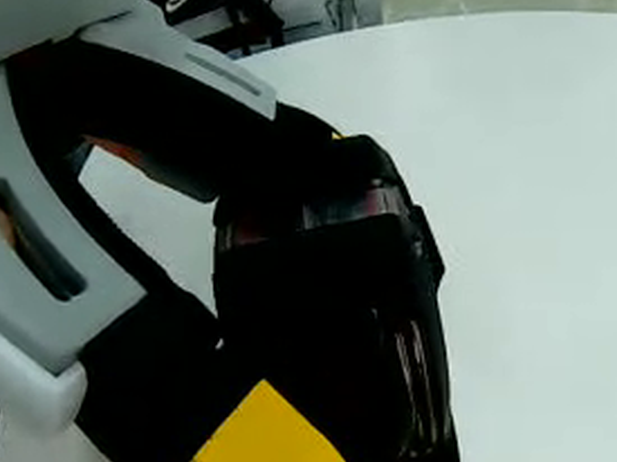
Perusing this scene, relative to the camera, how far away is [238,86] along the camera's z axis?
15.6 centimetres

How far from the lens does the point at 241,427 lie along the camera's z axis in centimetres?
7.1

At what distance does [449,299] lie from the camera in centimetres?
17.8

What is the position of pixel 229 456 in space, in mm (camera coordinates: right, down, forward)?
(-14, 34, 68)

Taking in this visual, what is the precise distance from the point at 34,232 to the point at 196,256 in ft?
0.546

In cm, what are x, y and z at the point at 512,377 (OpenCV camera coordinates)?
(6.8, 4.9, 14.4)

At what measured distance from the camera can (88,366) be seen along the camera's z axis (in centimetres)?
6.7

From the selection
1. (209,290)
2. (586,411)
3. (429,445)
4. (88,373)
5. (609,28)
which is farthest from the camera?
(609,28)

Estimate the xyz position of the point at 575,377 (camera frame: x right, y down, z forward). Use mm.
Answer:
(89, 48, 136)

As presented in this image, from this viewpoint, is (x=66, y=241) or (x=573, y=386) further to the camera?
(x=573, y=386)

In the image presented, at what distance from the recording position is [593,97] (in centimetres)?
26.3

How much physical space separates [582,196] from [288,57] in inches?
11.50

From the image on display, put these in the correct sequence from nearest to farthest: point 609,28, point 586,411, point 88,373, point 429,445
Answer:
point 88,373 < point 429,445 < point 586,411 < point 609,28

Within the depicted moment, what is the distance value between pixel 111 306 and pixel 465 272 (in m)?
0.147

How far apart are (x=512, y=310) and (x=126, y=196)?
250 mm

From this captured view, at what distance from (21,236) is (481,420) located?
139mm

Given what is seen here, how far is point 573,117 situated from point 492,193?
9.4cm

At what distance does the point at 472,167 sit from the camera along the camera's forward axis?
234 mm

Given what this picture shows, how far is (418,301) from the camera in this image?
0.095 meters

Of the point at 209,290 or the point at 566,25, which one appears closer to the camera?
the point at 209,290

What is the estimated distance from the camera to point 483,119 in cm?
26.5

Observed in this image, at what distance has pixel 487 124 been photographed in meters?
0.260
